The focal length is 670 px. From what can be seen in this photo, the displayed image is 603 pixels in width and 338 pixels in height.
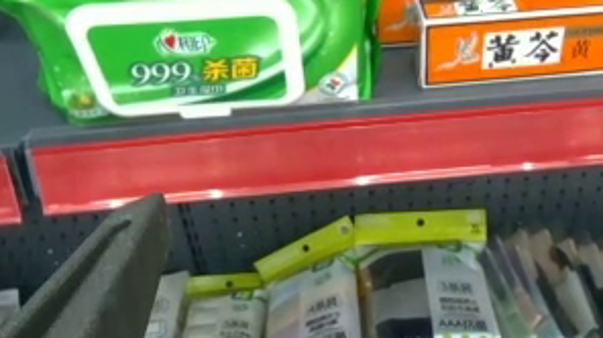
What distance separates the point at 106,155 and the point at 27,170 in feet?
0.178

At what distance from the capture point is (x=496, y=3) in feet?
1.335

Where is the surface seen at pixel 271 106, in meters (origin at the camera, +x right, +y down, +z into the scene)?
(-0.017, -0.036, 0.409)

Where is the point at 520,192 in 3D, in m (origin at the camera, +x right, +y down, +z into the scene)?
(0.269, 0.029, 0.816)

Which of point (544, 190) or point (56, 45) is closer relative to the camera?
point (56, 45)

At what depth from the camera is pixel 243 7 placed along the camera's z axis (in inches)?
13.87

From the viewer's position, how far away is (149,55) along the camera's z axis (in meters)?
0.371

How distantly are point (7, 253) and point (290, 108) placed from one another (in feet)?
1.905

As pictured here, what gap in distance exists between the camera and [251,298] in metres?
0.797

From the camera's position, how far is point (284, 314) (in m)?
0.751

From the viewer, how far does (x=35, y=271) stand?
2.818 feet

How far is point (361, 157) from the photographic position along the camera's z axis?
0.408m

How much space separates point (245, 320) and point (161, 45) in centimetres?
47.1

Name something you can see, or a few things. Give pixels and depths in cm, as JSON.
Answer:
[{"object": "green wet-wipe pack", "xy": [190, 7], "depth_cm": 35.3}]

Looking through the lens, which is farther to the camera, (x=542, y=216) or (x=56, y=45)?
(x=542, y=216)

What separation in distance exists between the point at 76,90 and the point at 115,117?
26 mm

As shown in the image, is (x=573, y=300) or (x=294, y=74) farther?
(x=573, y=300)

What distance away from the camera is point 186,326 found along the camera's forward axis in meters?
0.773
